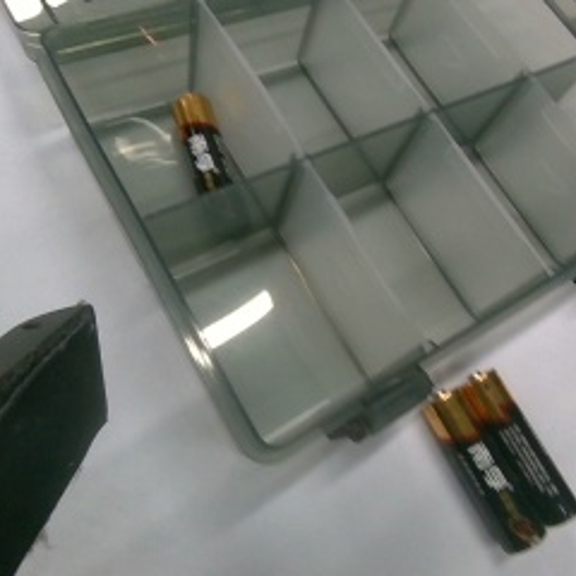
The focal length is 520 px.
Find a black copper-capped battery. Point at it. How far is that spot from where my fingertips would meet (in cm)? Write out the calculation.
Where the fingertips would meet: at (342, 322), depth ≈ 11.4 cm
Black copper-capped battery: at (490, 483), depth ≈ 15.7 cm
Ahead = object depth − fingertip depth = 15.7 − 11.4 = 4.3 cm
Right of the fingertips ≈ 4.9 cm
Down from the fingertips ≈ 5.2 cm
Total distance = √(ahead² + right² + down²) = √(4.3² + 4.9² + 5.2²) = 8.3 cm
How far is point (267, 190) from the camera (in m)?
0.15
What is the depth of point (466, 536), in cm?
15.9
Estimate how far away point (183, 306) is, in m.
0.12
